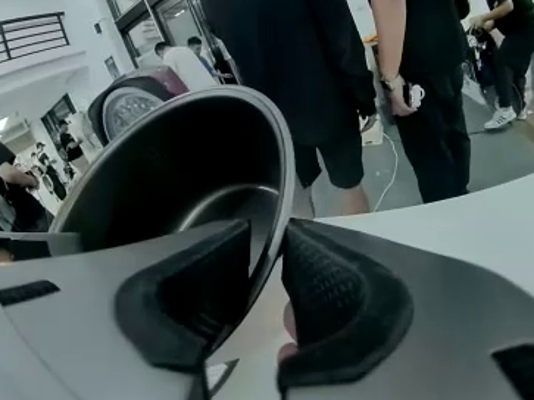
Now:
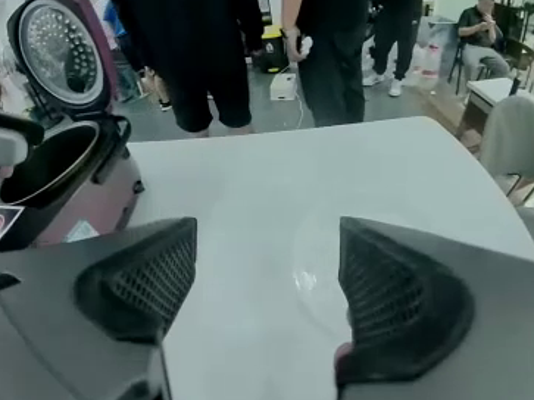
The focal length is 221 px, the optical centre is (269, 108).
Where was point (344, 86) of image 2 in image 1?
[449, 129]
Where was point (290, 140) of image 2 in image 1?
[420, 218]
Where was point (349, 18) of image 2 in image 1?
[450, 57]
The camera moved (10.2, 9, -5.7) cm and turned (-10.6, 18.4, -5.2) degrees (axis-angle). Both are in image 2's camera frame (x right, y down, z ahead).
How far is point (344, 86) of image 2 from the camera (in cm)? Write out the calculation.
Match in image 1: (449, 129)
Lens distortion: too large to triangulate
Depth ≈ 103.1 cm
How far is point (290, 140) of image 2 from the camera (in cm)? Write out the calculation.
Match in image 1: (420, 218)
Lens distortion: too large to triangulate
Depth ≈ 56.4 cm
